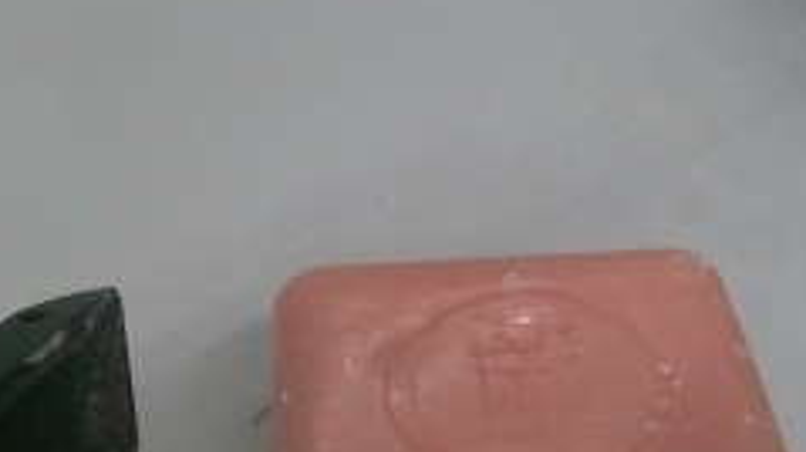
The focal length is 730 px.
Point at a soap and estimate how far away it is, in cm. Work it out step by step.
Pixel: (531, 430)
Endpoints: (274, 450), (771, 405)
Size in the image = √((771 - 274)² + (450 - 405)²) = 499 px
Actual size ≈ 7.4 cm
Distance from the camera = focal length · actual size / size in the image = 730 · 7.4 / 499 = 10.8 cm
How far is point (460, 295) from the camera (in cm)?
11.4
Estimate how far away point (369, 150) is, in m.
0.17
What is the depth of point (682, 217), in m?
0.16
